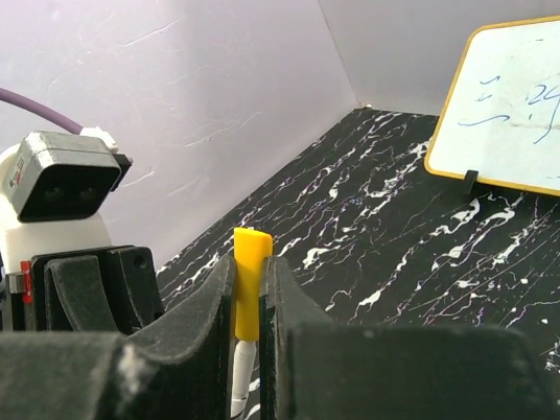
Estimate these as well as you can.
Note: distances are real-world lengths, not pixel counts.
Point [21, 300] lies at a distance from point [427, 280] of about 39.2 cm.
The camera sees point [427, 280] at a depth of 45.5 cm.
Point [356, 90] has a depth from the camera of 88.2 cm.
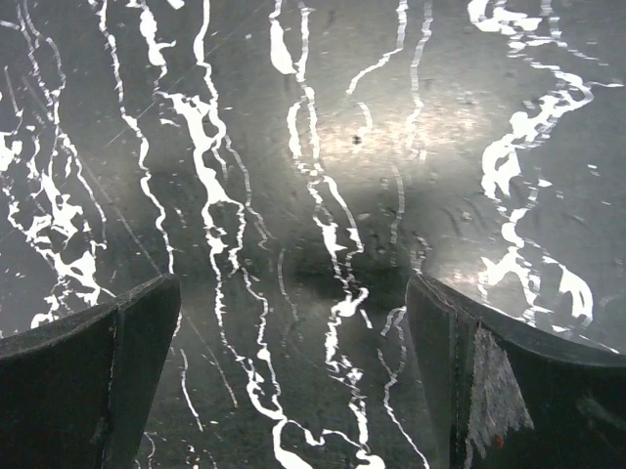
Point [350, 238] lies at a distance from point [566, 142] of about 11.4 cm.
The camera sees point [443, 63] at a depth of 18.5 cm.
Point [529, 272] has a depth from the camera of 19.3 cm.
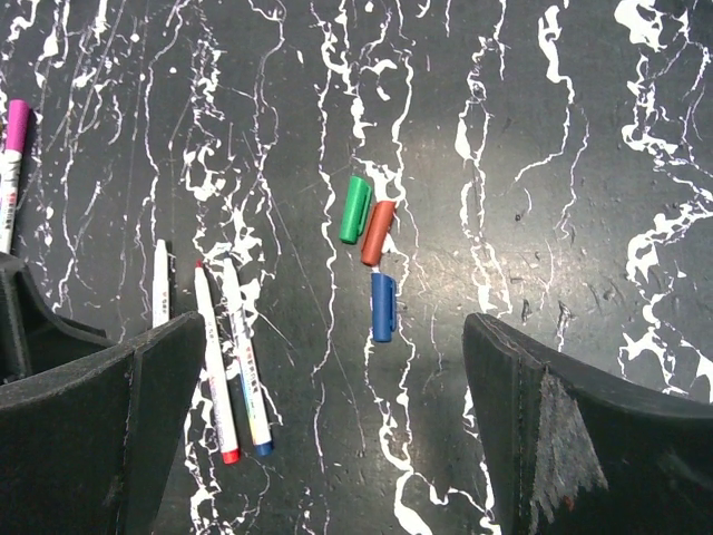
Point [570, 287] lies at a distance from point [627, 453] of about 21.2 cm.
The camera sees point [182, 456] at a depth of 29.0 cm.
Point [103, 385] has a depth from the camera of 8.5 cm.
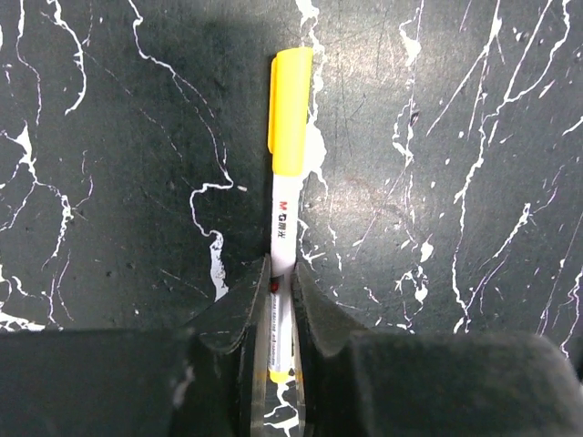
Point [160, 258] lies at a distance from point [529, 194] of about 15.8 cm.
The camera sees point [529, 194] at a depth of 15.1 cm.
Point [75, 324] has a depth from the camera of 15.5 cm.
